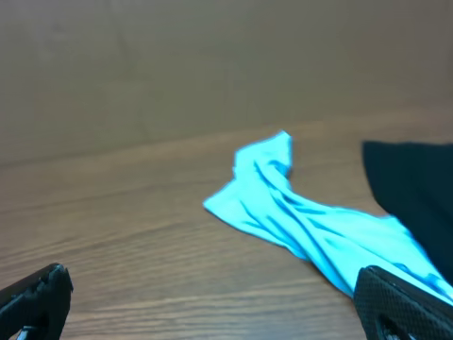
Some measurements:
which direction should the gripper slide sideways so it gets closer to the black garment @ (436, 187)?
a. right
b. left
Answer: a
To get to the cloth @ (335, 236), must the black garment @ (436, 187) move right or left in the picture?
a. left
b. right
Answer: a
Would advancing the gripper 40 cm along its pointing direction leave the fingertips short of the point level with the black garment @ (436, 187)?
a. No
b. Yes
Answer: a
Would advancing the gripper 40 cm along its pointing direction leave the fingertips short of the point level with the cloth @ (335, 236)?
a. No
b. Yes
Answer: a
